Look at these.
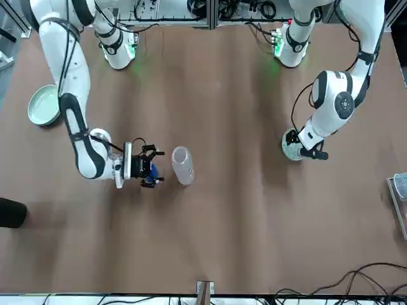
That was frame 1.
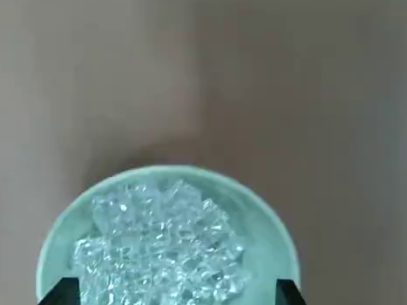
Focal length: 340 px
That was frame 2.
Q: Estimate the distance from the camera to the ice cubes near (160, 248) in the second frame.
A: 20.2cm.
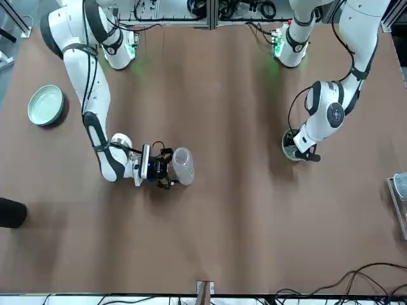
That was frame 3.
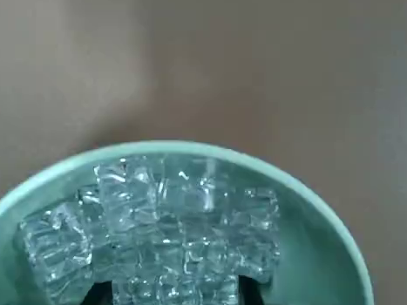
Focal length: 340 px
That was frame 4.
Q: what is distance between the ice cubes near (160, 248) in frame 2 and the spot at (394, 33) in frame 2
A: 19.3cm.
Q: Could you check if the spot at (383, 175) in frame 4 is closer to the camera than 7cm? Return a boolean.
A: False
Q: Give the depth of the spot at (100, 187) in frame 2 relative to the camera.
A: 17.7cm.
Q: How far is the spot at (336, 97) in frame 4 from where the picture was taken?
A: 15.0cm.
